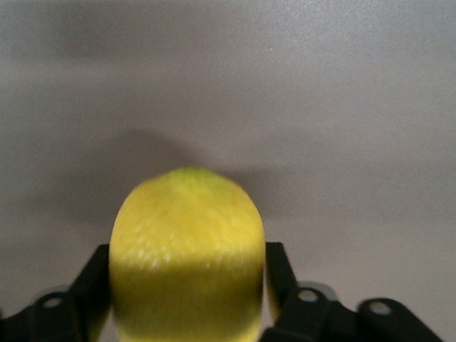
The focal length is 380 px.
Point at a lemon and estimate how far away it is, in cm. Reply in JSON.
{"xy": [188, 245], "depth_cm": 12.5}
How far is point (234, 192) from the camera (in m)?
0.14
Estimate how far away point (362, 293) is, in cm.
22.3
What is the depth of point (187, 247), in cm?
12.5
